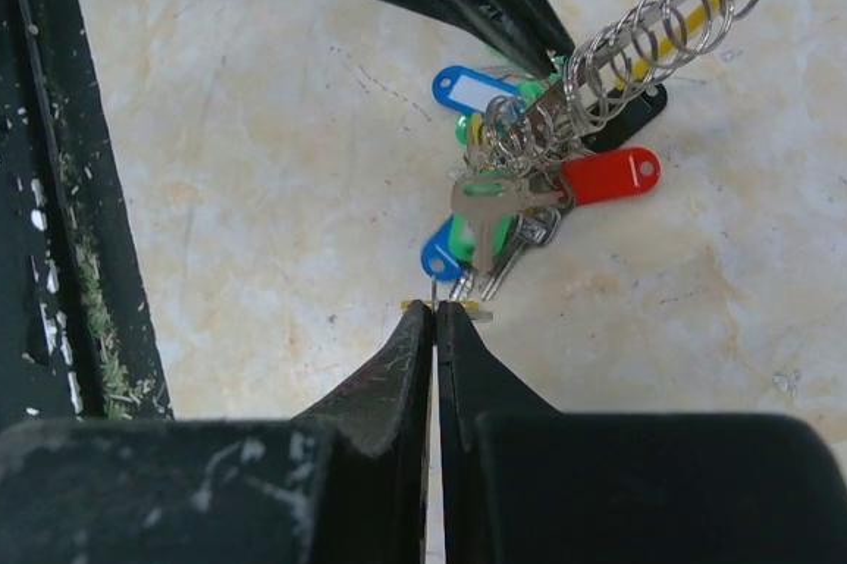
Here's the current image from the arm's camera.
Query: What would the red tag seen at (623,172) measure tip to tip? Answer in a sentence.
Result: It measures roughly 4.2 centimetres.
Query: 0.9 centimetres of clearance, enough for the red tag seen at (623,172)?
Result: no
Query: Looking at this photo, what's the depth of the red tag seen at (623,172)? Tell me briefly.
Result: Around 25.9 centimetres.
